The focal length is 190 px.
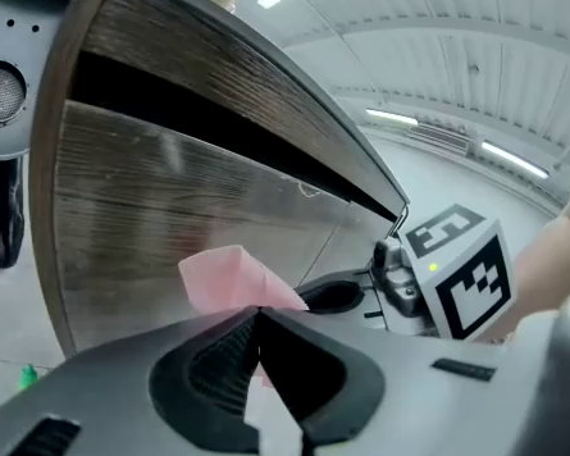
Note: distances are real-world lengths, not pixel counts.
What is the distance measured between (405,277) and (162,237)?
0.20 meters

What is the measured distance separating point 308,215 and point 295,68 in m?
0.18

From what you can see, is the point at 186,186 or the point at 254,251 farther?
the point at 254,251

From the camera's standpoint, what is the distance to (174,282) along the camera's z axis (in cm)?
18.1

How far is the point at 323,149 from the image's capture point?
0.695 feet

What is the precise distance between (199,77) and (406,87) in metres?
4.17

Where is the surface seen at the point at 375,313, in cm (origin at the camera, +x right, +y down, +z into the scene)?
(6.6, 6.1, 13.1)

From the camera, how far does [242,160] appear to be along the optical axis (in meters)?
0.16

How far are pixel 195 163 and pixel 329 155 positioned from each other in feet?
0.52

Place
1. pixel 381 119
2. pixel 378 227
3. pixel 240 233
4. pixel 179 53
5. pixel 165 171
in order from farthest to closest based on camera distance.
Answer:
1. pixel 381 119
2. pixel 378 227
3. pixel 240 233
4. pixel 165 171
5. pixel 179 53

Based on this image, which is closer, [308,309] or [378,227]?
[308,309]

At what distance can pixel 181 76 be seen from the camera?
9.0cm

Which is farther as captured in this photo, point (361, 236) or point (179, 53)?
point (361, 236)

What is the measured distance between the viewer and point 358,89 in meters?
3.57

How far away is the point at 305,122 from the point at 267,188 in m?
0.08

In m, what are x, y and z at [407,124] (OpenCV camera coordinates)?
(2.820, -2.221, 3.735)

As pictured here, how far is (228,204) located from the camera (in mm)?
172

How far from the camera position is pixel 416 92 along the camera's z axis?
270.6cm

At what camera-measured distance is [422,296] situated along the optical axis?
0.11 metres

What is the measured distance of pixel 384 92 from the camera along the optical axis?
319.9 centimetres

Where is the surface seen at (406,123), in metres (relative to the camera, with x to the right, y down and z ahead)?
(2.771, -2.233, 3.706)

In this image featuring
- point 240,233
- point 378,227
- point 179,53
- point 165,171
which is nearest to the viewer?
point 179,53

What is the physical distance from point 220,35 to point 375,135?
5.60 metres
